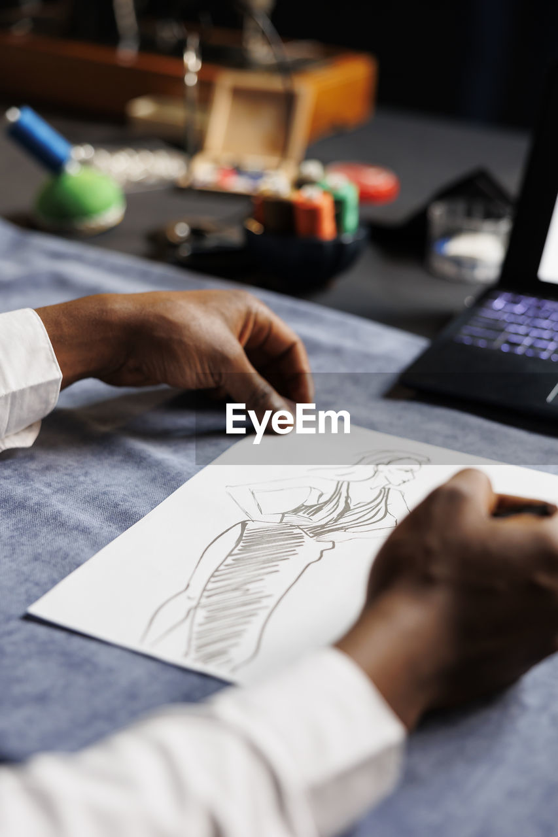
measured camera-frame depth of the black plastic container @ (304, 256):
1023 millimetres
